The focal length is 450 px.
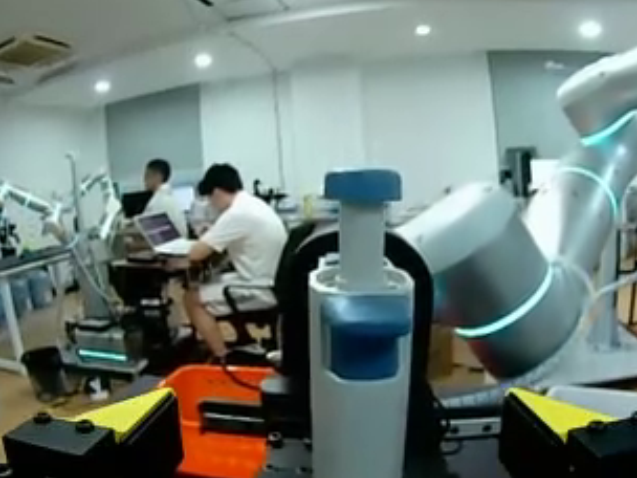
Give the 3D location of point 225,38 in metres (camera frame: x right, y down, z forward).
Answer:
(-0.912, -1.922, 3.920)

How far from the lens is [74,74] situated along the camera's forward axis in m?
3.887

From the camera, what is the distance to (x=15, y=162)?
447.6 cm

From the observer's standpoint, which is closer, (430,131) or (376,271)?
(376,271)

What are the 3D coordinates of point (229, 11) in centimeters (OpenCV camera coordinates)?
(-79.2, -197.5, 346.7)

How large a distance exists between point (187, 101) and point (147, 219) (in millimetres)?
3538

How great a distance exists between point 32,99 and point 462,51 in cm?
537.2

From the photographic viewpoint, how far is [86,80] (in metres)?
4.440

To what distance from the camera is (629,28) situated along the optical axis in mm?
3453

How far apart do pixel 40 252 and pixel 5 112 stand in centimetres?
261.9

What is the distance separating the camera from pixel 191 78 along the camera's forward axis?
527.4 centimetres

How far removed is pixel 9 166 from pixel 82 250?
9.589ft

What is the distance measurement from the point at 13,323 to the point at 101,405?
0.993 meters

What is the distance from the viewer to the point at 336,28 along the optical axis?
3.932 meters

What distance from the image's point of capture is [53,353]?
2293mm

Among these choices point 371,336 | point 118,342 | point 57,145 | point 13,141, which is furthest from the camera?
point 57,145

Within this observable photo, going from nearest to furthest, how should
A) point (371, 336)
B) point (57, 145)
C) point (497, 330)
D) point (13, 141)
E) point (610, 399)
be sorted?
1. point (371, 336)
2. point (497, 330)
3. point (610, 399)
4. point (13, 141)
5. point (57, 145)

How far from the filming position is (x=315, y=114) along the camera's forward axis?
5134 millimetres

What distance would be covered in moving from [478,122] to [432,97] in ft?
2.072

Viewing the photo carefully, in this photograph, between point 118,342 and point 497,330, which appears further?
point 118,342

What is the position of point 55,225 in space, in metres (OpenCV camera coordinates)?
(-1.648, -0.079, 2.440)

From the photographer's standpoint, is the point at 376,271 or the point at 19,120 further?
the point at 19,120

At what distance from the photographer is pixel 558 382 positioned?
1.762 m
